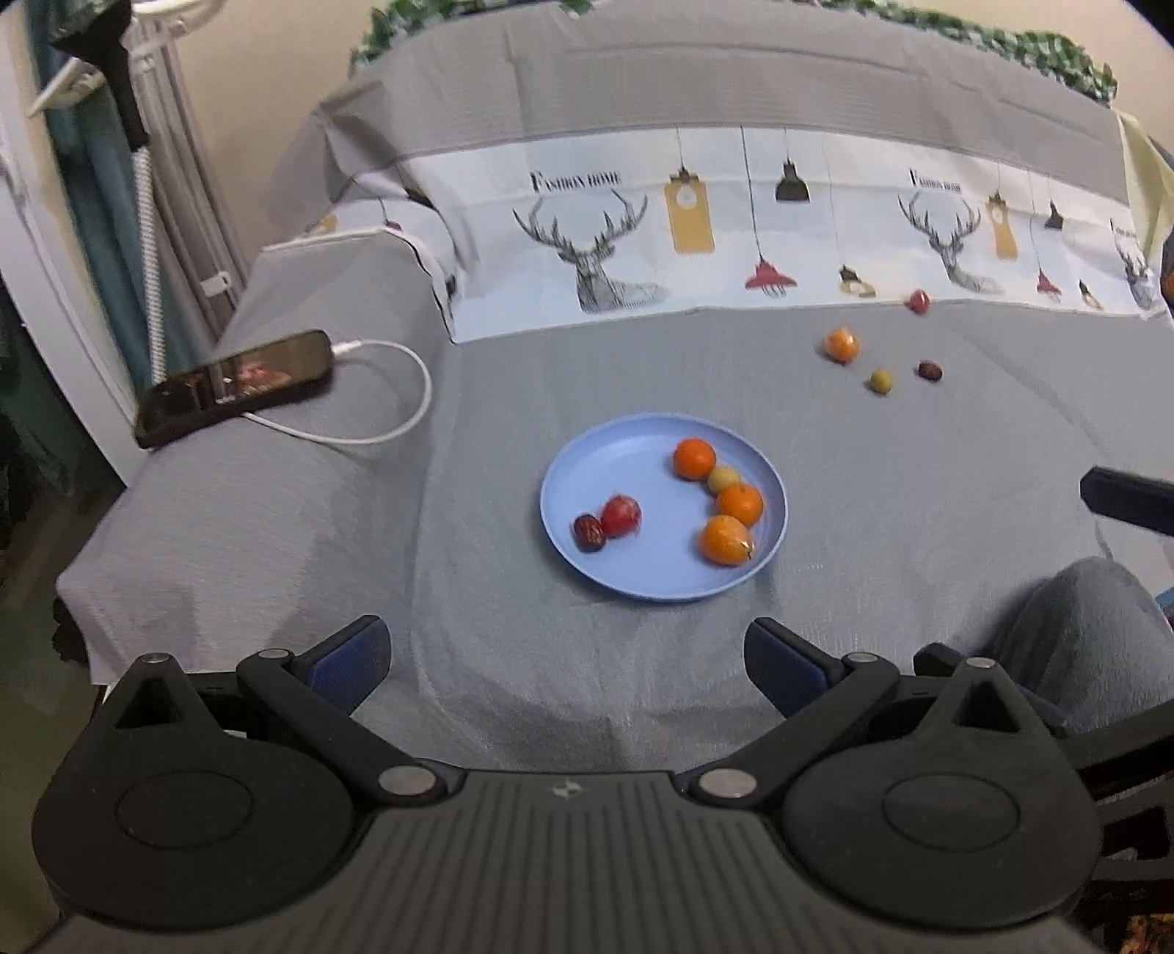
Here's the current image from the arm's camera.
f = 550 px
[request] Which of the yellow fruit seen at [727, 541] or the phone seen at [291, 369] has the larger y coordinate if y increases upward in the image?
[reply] the phone
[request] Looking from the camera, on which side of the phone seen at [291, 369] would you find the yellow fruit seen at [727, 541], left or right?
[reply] right
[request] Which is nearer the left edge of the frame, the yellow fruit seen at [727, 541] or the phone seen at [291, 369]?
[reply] the phone
